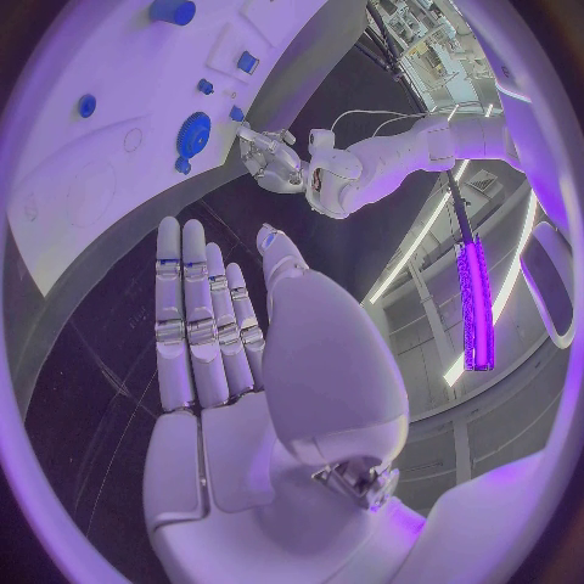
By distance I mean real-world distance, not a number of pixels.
distance pixel (414, 195) and pixel (409, 369)
2.23 metres
Depth reading at pixel (414, 195)?
1.02 metres
Pixel (409, 369) — depth?
2.14 metres
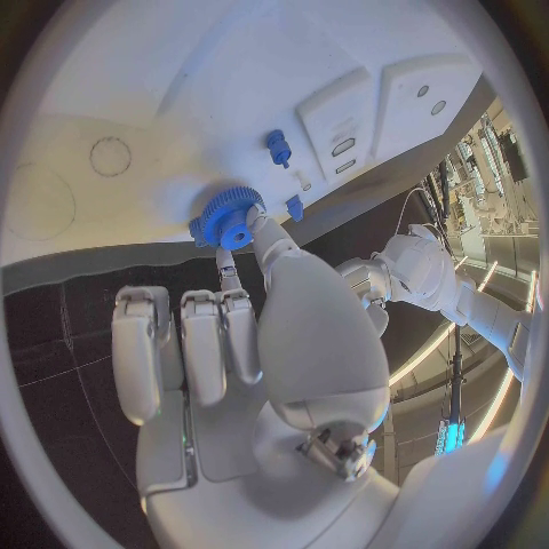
distance pixel (275, 176) and pixel (329, 197)
0.16 metres
Depth reading at pixel (278, 190)?
0.17 metres
Pixel (275, 172) — depth?
0.13 metres
